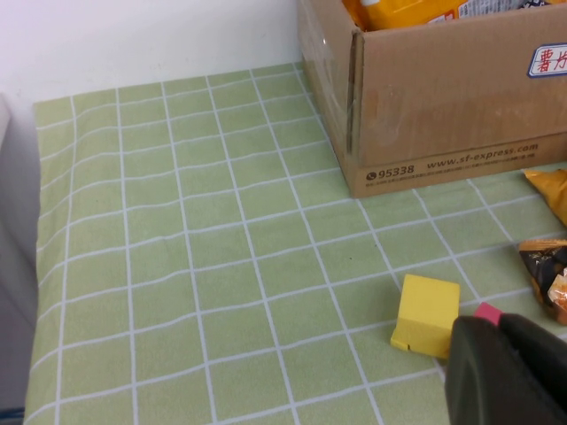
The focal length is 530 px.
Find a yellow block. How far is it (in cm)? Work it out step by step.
Pixel: (428, 313)
Opposite edges: (418, 352), (434, 280)
Size in pixels = sqrt((434 - 418)**2 + (352 - 280)**2) = 74 px
Actual size ~ 5.0 cm
Depth = focal length * actual size / size in pixels = 530 * 5.0 / 74 = 35.8 cm
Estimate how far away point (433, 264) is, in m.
0.423
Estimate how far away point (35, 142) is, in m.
0.636
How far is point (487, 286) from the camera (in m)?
0.406
